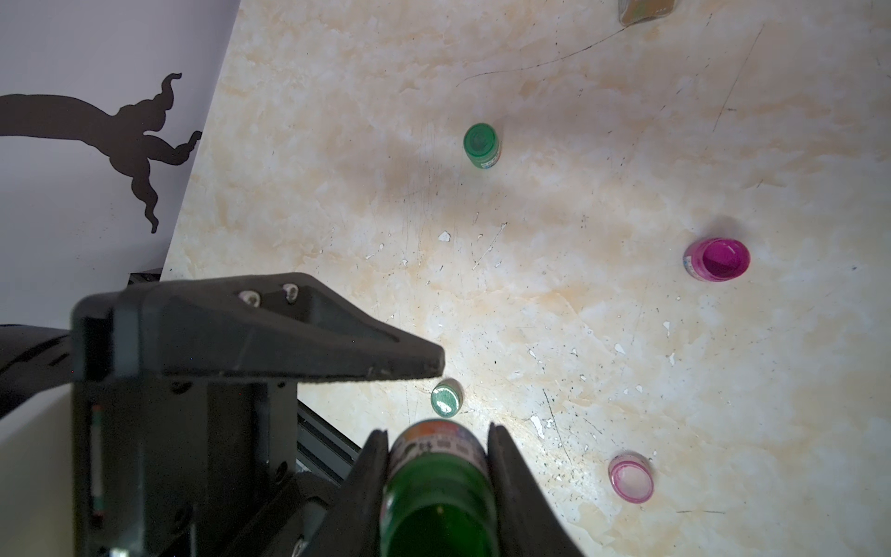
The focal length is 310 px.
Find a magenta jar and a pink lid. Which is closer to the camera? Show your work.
Magenta jar: pixel (716, 258), depth ≈ 24.8 cm
Pink lid: pixel (629, 470), depth ≈ 27.8 cm
Depths: 24.8 < 27.8
Answer: magenta jar
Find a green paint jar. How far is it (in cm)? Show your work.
Pixel: (481, 138)
Edges: (466, 153), (498, 138)
Apparent size = √((498 - 466)² + (153 - 138)²) = 35 px
True size ≈ 3.3 cm
Distance from the camera = focal length × true size / apparent size = 310 × 3.3 / 35 = 29.2 cm
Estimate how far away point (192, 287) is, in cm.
8.9
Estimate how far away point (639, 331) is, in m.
0.28
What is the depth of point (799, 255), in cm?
25.0
